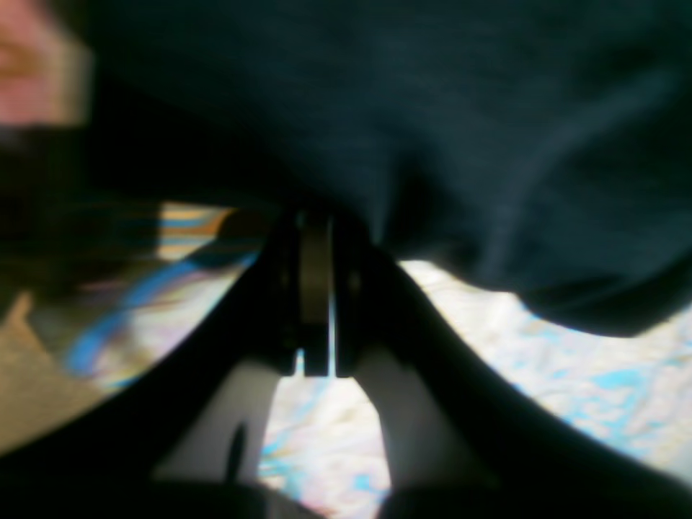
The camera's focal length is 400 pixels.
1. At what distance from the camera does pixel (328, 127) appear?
Pixel (328, 127) sits about 0.110m away.
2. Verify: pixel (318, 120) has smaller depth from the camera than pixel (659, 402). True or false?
true
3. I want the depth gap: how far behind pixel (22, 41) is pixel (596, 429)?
Looks like 0.208m.
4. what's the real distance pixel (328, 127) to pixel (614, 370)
Around 0.254m.
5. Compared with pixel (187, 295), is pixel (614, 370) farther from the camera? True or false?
true
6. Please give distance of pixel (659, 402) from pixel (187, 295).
My estimate is 0.366m.
